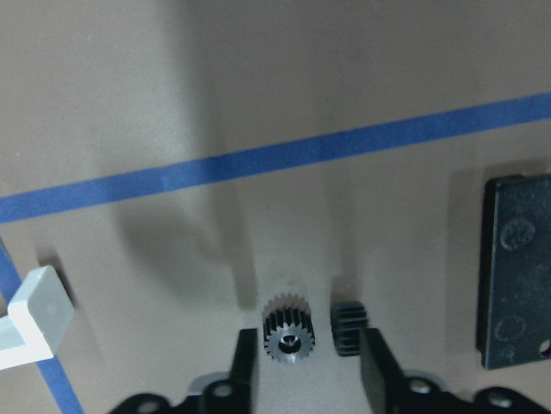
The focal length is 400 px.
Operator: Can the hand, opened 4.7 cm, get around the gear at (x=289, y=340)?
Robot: yes
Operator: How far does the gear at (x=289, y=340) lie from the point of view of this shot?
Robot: Looks like 16.8 cm.
